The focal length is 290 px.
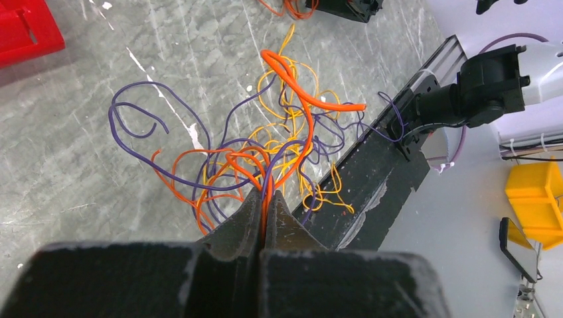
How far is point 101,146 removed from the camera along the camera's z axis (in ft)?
0.724

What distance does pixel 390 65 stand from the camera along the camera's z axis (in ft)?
1.544

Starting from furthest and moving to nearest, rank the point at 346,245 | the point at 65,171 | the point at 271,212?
the point at 346,245 → the point at 65,171 → the point at 271,212

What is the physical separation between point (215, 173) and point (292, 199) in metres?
0.092

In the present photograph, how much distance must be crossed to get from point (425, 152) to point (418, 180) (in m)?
0.058

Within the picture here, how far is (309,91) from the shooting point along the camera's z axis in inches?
14.05

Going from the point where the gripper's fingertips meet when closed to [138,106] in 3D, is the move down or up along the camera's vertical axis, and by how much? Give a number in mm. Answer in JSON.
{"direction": "up", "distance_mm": 64}

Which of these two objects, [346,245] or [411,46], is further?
[411,46]

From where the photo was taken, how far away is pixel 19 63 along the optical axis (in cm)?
20.1

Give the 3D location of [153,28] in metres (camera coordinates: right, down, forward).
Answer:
(-0.116, -0.121, 0.259)

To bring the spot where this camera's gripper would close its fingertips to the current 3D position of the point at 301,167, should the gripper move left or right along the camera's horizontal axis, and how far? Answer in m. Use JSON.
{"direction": "right", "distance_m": 0.029}

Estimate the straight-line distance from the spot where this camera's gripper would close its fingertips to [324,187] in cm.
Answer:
20.2

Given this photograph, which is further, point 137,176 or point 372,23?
point 372,23

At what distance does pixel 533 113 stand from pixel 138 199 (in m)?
0.785

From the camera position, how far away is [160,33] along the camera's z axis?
262mm

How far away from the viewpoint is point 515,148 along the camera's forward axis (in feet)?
2.159

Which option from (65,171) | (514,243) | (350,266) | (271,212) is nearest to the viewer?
(350,266)

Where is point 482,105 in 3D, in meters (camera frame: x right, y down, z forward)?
(0.264, -0.072, 0.372)

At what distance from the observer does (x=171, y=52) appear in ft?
0.871

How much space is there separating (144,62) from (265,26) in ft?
0.493

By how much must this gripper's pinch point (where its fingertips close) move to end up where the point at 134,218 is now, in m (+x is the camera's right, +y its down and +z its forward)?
(-0.110, 0.029, 0.076)

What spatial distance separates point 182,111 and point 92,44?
0.280ft

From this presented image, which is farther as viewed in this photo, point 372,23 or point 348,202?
point 372,23

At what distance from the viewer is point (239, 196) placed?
0.917 ft

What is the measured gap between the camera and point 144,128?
24.1 centimetres

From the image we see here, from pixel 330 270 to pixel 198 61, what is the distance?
28.3cm

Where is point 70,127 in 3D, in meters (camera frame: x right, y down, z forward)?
(-0.157, -0.025, 0.212)
